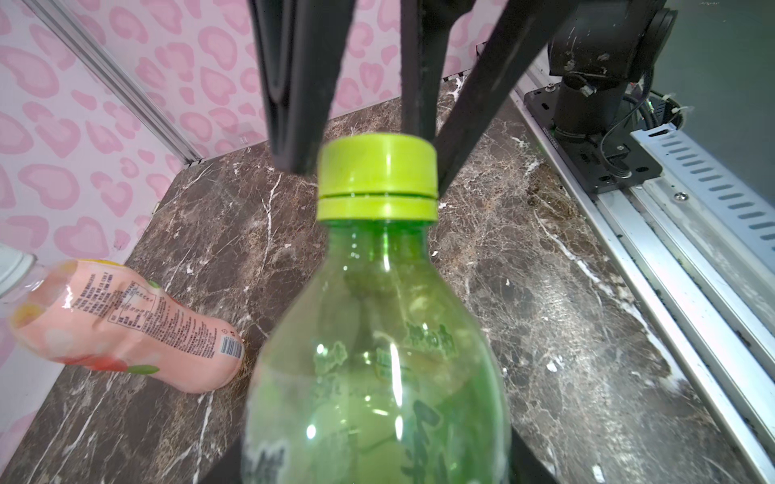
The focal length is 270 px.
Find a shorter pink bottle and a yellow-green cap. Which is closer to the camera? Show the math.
Shorter pink bottle: at (98, 318), depth ~ 18.8 cm
Yellow-green cap: at (378, 182), depth ~ 5.4 cm
Depths: 5.4 < 18.8
Closer: yellow-green cap
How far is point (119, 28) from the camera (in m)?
0.516
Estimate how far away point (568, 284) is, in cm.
25.5
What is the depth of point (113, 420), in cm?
31.8
